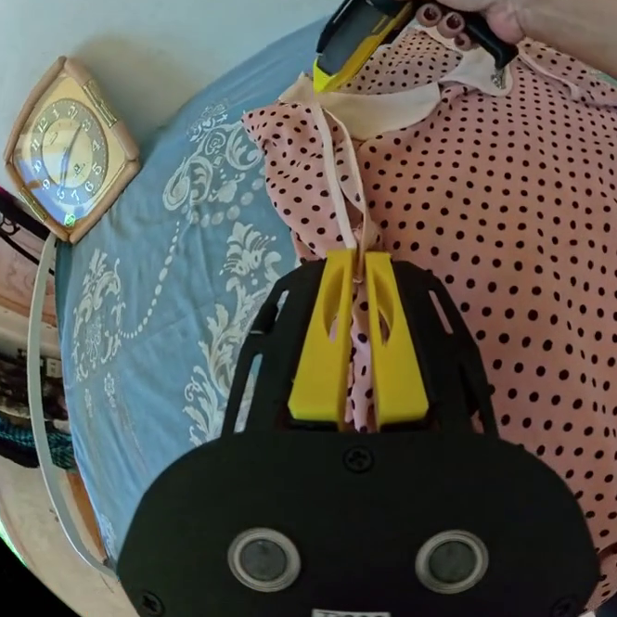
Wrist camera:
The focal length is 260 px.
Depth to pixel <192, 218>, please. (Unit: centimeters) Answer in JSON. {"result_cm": 33.0}
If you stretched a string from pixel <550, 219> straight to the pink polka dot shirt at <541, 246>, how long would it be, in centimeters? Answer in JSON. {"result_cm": 3.0}
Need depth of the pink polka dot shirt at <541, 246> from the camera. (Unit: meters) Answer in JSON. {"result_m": 0.137}
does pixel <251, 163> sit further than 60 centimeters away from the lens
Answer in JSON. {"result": false}
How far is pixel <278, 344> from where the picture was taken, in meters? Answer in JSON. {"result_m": 0.085}
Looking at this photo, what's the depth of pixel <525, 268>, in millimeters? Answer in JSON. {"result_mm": 140}
